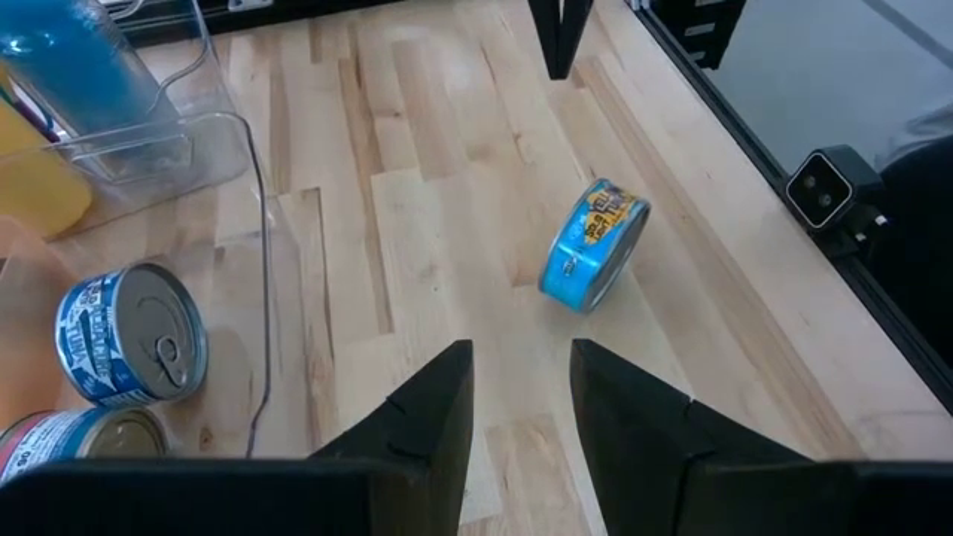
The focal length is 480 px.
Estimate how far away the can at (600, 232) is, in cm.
28.9
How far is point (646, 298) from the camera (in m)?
0.341
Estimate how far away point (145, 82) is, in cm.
37.8
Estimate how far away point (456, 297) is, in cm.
35.0
